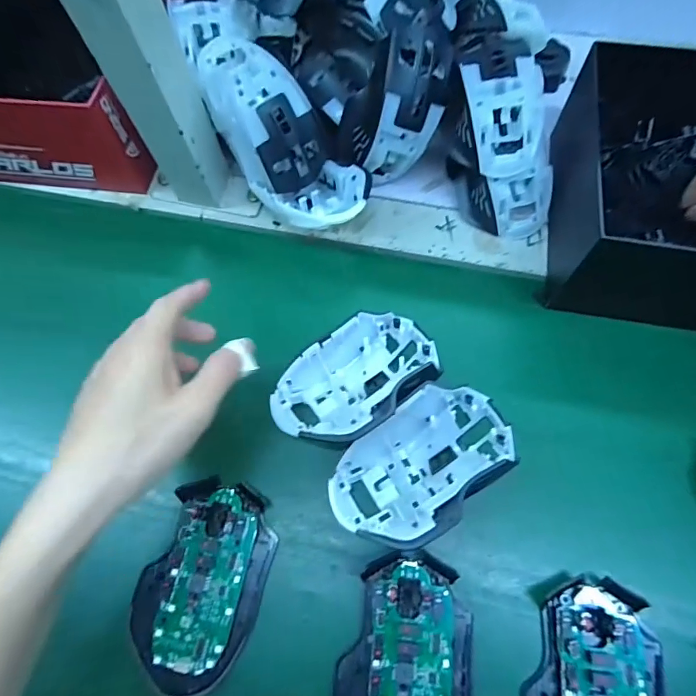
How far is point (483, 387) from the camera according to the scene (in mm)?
373

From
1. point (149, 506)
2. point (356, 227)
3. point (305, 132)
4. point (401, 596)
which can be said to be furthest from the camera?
point (356, 227)

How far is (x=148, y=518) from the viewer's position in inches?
11.57

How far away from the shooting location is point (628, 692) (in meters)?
0.240

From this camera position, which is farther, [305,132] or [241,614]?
[305,132]

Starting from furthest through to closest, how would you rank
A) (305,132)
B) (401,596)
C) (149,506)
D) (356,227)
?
(356,227)
(305,132)
(149,506)
(401,596)

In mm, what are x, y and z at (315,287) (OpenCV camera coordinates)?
(-26, -47, 350)

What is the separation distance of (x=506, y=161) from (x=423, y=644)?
1.062 ft

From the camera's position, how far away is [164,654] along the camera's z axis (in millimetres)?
256

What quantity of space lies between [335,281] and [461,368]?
12.8 cm

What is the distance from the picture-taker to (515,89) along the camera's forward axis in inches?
12.21

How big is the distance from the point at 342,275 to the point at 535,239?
0.160 meters

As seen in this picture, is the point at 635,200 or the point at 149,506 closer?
the point at 149,506

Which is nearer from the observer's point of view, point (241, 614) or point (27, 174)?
point (241, 614)

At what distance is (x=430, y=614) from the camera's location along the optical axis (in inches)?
10.11

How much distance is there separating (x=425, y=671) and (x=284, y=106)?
0.374 metres

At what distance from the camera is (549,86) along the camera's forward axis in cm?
42.1

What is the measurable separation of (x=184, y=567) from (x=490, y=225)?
1.083ft

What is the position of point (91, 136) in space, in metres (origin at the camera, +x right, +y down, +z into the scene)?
(-0.193, -0.159, 0.334)

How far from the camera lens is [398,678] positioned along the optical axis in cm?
24.7

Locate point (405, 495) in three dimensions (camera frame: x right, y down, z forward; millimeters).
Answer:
(36, 94, 283)

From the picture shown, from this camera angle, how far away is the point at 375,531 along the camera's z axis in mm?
253

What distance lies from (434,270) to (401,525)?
0.200 metres
